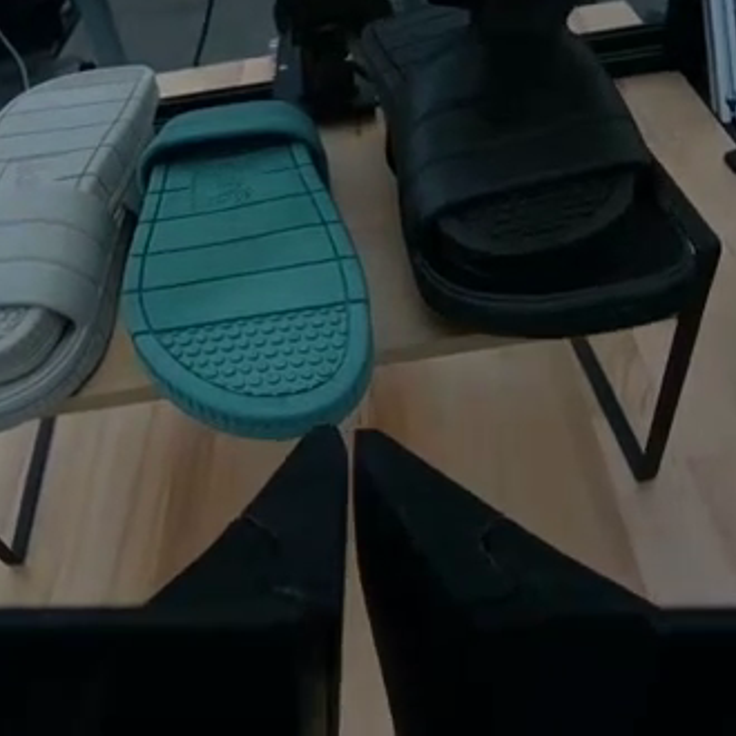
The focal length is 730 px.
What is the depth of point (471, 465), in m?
0.47
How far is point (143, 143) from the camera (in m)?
0.46
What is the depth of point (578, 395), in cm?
49.5
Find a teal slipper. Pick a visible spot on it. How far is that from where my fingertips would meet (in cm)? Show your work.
Where the fingertips would meet: pixel (349, 467), depth: about 11.0 cm
Teal slipper: pixel (244, 282), depth: about 31.1 cm
Forward = object depth - fingertip depth = 31.1 - 11.0 = 20.1 cm
Right of the fingertips: about -2.6 cm
Down from the fingertips: about -4.4 cm
Straight-line distance = sqrt(forward^2 + right^2 + down^2) = sqrt(20.1^2 + (-2.6)^2 + (-4.4)^2) = 20.7 cm
